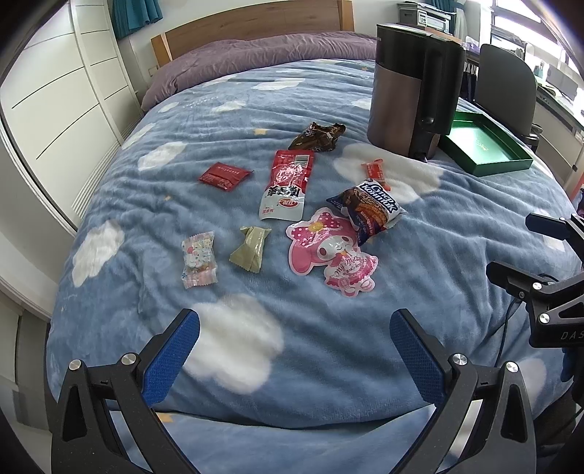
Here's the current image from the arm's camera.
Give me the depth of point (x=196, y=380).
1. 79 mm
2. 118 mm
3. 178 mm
3. 178 mm
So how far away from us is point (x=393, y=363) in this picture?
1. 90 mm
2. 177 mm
2. 177 mm
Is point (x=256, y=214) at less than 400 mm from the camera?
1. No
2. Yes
2. Yes
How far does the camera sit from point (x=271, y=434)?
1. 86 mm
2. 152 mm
2. 152 mm
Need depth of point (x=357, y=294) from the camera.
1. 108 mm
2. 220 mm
2. 220 mm
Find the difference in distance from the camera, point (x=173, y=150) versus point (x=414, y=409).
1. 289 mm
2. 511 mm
1. 289 mm
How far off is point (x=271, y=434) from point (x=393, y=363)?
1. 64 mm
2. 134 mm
2. 134 mm
